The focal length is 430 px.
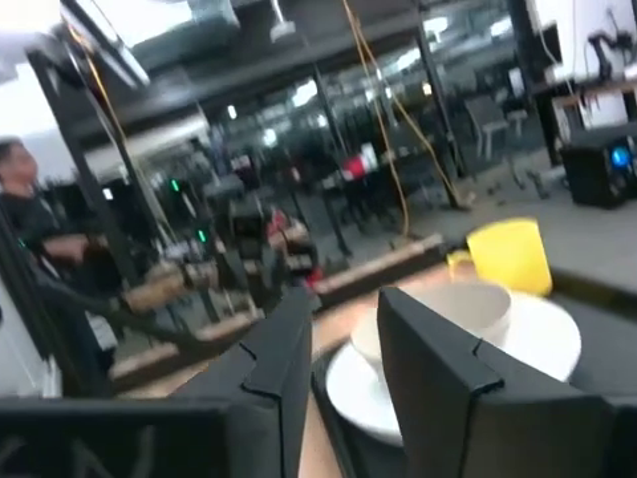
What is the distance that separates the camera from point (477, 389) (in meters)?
0.061

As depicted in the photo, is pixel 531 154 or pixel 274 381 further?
pixel 531 154

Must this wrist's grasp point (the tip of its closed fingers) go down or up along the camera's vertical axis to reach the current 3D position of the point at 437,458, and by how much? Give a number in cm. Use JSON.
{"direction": "down", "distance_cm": 1.9}

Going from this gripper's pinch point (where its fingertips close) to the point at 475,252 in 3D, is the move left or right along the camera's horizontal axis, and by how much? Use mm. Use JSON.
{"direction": "right", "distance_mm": 189}

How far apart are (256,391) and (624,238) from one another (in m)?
2.958

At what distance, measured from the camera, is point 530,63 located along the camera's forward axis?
12.011ft

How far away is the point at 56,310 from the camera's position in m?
0.701

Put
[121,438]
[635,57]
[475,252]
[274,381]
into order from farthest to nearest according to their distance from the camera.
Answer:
[635,57]
[475,252]
[274,381]
[121,438]

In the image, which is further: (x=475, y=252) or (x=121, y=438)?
(x=475, y=252)

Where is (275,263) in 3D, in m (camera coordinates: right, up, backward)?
(-0.059, -0.033, -0.593)

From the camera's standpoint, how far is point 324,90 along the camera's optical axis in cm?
428.5

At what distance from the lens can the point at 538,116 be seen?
4.079 meters

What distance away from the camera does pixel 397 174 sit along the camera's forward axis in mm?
4366

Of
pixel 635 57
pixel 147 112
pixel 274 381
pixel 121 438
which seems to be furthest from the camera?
pixel 147 112

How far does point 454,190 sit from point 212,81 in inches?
103.41

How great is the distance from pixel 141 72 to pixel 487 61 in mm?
3266

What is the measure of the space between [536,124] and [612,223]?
6.036 ft

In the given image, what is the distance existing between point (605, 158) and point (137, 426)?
3.502 m

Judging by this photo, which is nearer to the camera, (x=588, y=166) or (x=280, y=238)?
(x=280, y=238)

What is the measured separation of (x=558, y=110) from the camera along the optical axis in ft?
11.799

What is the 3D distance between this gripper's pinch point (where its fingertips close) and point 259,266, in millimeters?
487

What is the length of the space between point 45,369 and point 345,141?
3925 millimetres

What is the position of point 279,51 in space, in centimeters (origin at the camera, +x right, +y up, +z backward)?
(-38.6, 183.8, -421.5)

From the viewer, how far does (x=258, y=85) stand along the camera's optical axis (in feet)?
13.934

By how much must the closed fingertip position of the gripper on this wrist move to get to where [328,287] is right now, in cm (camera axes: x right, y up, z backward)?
(0.9, -7.3, -71.0)

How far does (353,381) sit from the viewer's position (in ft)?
1.584

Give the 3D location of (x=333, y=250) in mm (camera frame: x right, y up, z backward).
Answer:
(147, -111, -4313)
